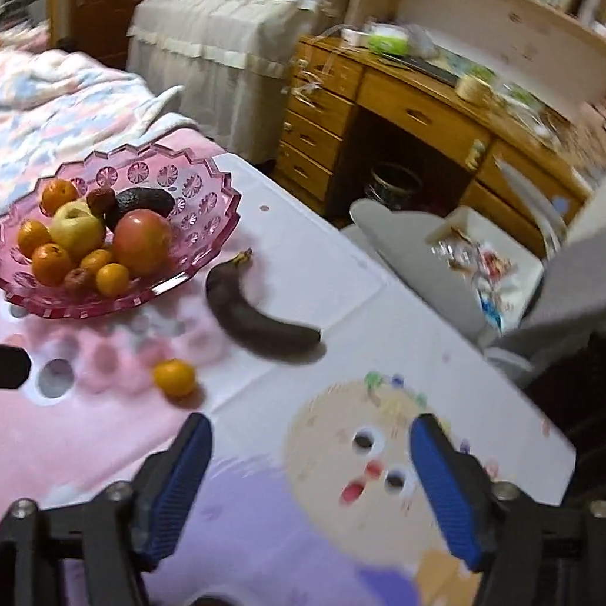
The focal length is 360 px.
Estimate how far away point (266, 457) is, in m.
0.28
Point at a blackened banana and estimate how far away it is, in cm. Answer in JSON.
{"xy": [258, 316], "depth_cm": 32.6}
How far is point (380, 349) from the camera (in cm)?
36.5
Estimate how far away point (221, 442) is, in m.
0.28
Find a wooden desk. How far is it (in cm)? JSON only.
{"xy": [405, 112], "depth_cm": 98.1}
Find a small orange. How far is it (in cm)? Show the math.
Position in the image: (175, 379)
Endpoints: (169, 359), (180, 401)
Apparent size = √((180 − 169)² + (401 − 359)²) = 43 px
Real size ≈ 3.6 cm
Depth = focal length × real size ÷ apparent size = 360 × 3.6 ÷ 43 = 30.1 cm
